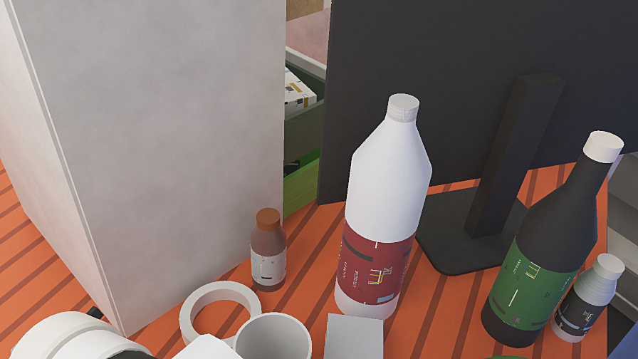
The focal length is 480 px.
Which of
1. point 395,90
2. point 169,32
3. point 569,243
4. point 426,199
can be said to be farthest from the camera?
point 426,199

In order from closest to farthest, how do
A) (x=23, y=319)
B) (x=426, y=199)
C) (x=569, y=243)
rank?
(x=569, y=243) < (x=23, y=319) < (x=426, y=199)

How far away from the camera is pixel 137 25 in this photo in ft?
1.341

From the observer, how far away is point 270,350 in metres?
0.545

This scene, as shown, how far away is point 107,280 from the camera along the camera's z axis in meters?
0.525

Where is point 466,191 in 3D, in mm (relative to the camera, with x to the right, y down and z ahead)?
(261, 21, 845)

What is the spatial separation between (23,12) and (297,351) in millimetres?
407

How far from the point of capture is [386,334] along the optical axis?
2.043 feet

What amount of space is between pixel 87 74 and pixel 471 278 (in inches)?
22.36

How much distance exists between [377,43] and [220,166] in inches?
8.99

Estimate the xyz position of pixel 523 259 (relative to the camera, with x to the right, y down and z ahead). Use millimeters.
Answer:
(232, 91, 543)

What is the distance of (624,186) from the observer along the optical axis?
4.803ft

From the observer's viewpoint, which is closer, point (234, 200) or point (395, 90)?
point (395, 90)

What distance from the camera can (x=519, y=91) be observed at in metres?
0.602

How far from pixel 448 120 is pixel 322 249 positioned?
0.887ft

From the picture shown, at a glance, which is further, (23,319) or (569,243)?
(23,319)

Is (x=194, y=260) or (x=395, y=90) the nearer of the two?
(x=395, y=90)

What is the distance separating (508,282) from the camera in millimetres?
575

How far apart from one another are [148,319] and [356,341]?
0.265 m

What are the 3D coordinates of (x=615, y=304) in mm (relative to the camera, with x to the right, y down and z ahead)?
(969, 408, 1561)

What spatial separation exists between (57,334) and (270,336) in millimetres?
230

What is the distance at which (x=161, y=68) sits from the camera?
17.53 inches

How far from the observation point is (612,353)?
3.941 ft
